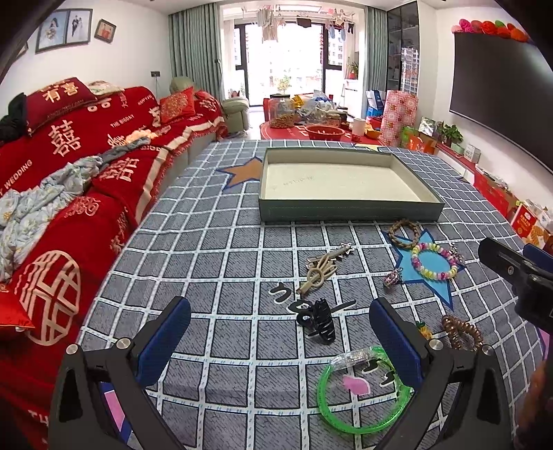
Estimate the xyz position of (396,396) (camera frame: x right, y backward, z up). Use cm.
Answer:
(9.5, -11.7, -13.0)

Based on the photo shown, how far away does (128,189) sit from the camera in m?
0.75

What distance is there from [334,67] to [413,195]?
4.90 m

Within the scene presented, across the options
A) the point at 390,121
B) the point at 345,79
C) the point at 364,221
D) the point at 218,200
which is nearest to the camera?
the point at 364,221

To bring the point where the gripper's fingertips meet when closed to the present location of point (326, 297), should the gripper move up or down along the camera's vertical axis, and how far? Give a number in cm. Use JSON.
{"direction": "down", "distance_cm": 2.4}

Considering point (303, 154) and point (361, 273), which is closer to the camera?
point (361, 273)

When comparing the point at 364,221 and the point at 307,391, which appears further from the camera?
the point at 364,221

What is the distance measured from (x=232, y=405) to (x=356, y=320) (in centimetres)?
13.1

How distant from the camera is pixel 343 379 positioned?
137 mm

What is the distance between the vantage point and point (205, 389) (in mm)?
132

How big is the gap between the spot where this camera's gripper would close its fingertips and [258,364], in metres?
0.07

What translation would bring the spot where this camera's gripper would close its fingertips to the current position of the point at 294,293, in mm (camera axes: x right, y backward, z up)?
(15, -73, -21)

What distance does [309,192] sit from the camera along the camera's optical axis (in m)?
0.34

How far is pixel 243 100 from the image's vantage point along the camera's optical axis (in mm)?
2292

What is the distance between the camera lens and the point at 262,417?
11.6 centimetres

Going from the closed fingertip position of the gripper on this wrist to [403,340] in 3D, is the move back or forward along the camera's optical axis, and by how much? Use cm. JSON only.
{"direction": "back", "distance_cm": 6.3}

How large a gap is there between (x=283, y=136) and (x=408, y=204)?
91.1 cm

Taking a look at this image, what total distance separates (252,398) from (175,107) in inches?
92.76

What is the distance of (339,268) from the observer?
0.23 metres

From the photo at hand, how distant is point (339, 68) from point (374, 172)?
191.00 inches

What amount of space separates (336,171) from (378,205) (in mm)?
167

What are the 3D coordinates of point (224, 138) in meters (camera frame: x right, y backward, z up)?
(-0.662, -2.327, 1.179)

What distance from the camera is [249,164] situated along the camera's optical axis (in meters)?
0.45

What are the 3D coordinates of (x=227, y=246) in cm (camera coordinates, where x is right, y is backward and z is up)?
(-6.3, -25.5, -1.3)

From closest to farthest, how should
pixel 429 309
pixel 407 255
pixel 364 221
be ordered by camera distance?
pixel 429 309, pixel 407 255, pixel 364 221

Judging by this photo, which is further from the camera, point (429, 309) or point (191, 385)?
point (429, 309)

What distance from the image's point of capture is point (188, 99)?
67.25 inches
